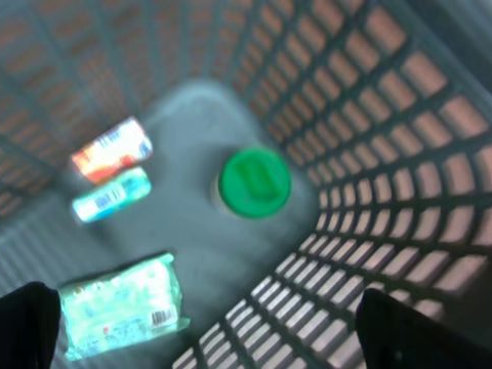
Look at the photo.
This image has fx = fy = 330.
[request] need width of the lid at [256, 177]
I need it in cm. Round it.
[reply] Around 7 centimeters across.
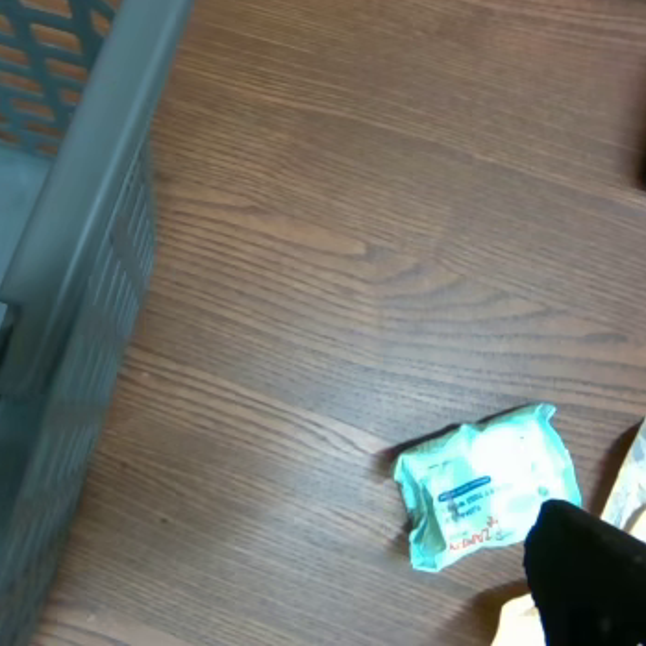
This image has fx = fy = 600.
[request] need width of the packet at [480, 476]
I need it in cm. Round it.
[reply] Around 8 centimeters across.
